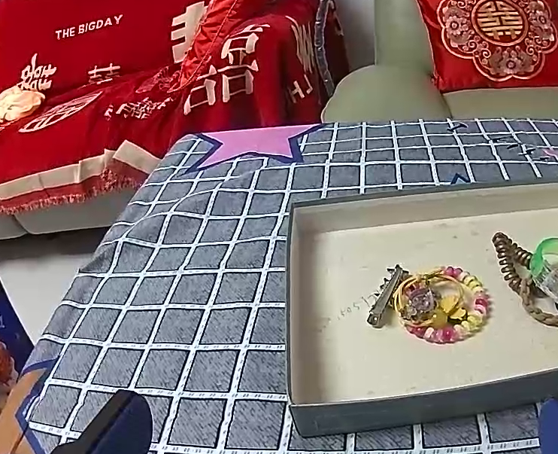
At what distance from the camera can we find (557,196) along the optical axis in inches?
15.09

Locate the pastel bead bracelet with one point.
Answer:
(470, 318)

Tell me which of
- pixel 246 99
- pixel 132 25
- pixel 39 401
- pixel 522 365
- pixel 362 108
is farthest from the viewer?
pixel 132 25

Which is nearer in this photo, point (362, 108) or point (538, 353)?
point (538, 353)

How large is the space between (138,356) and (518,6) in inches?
45.23

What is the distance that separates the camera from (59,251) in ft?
4.627

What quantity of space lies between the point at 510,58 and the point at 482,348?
3.081 ft

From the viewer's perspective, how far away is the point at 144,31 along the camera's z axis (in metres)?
1.517

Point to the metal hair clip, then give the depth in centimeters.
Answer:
(385, 296), 32.1 centimeters

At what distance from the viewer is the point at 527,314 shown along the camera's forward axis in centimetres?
29.0

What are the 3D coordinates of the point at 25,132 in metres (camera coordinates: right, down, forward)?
(-0.783, -0.297, 1.252)

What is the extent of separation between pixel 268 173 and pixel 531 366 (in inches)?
13.68

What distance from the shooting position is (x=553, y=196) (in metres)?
0.384

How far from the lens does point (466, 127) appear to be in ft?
1.855

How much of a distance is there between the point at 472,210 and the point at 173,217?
0.293m

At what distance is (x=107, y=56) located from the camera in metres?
1.559

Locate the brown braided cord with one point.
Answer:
(530,300)

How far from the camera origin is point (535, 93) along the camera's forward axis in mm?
923

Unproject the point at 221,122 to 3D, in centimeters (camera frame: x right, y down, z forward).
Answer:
(-13.0, -23.1, 100.9)

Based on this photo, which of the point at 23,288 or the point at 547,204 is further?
the point at 23,288
